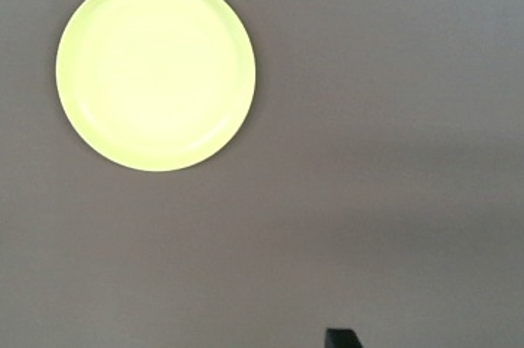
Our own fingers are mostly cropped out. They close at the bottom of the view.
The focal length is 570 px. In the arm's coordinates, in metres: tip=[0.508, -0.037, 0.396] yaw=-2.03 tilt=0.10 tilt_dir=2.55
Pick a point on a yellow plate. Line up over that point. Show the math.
Yellow plate: pixel (155, 62)
Spot straight below the gripper: (189, 110)
Gap right in the picture ~ -0.031 m
Gap up in the picture ~ 0.047 m
Picture right, in the arm's axes = (cos(yaw), sin(yaw)) = (cos(-2.03), sin(-2.03)) = (-0.443, -0.896)
Picture up, in the arm's axes = (-sin(yaw), cos(yaw)) = (0.896, -0.443)
Move = gap right * picture right + gap up * picture up = -0.031 * (-0.443, -0.896) + 0.047 * (0.896, -0.443) = (0.056, 0.007) m
Target = tip + move = (0.508, -0.037) + (0.056, 0.007) = (0.564, -0.030) m
Length of the move = sqrt(0.056**2 + 0.007**2) = 0.056 m
Already lined up (within 0.02 m)? 0.056 >= 0.02, so no
